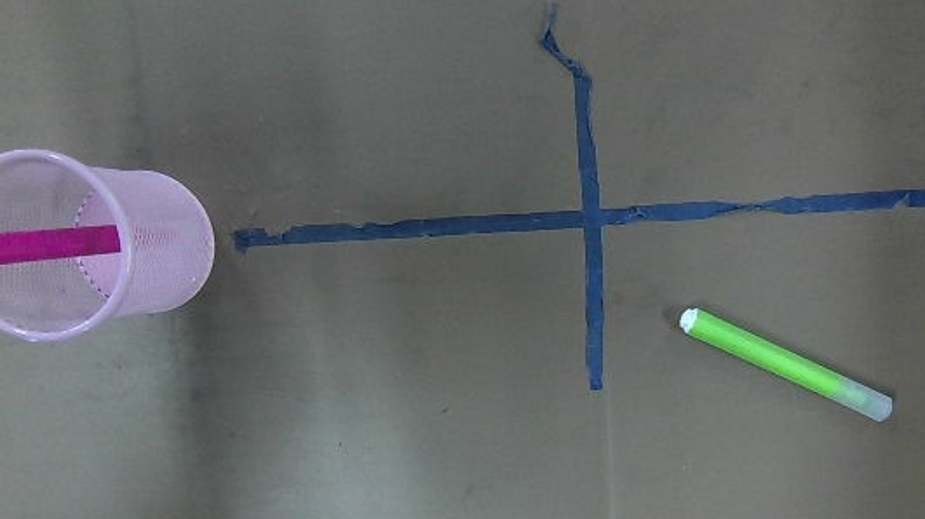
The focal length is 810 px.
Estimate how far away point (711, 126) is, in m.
0.457
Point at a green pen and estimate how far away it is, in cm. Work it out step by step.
Pixel: (702, 324)
Endpoints: (681, 316), (890, 411)
Size in pixels = √((890 - 681)² + (411 - 316)²) = 230 px
True size ≈ 13.5 cm
Distance from the camera = focal length × true size / size in pixels = 810 × 13.5 / 230 = 47.5 cm
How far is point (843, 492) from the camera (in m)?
0.490
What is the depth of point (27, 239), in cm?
39.1
